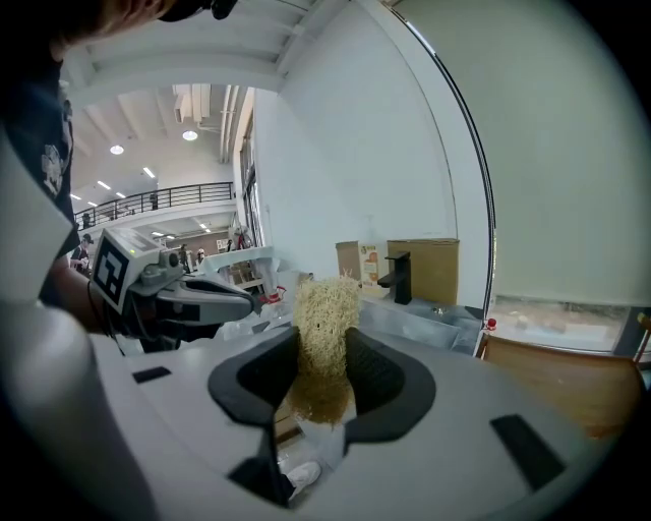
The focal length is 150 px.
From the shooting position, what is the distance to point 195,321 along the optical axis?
0.401 ft

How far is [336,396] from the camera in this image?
8.8 centimetres

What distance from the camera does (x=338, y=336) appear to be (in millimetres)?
91

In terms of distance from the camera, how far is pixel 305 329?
0.093 meters

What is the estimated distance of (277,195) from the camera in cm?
158.7

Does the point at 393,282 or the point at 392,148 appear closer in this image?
the point at 393,282

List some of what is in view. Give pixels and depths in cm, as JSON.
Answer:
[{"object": "upright scrubber", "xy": [323, 319], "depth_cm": 9.4}]

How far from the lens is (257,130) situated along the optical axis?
196.8 cm

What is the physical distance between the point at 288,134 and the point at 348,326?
5.269 feet

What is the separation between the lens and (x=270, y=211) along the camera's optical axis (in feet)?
6.150

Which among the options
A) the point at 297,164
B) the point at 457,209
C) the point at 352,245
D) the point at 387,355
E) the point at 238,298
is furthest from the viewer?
the point at 297,164

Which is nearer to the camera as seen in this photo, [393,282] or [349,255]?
[393,282]

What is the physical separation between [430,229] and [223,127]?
613.3 centimetres

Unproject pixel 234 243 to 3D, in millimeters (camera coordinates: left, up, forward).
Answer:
(2723, 363, 4201)

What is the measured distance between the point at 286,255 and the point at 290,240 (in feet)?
0.780

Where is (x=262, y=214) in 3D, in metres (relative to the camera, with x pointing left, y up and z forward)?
(0.928, 0.619, 2.149)

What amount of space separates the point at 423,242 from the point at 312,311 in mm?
510

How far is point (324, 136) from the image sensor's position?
80.3 cm
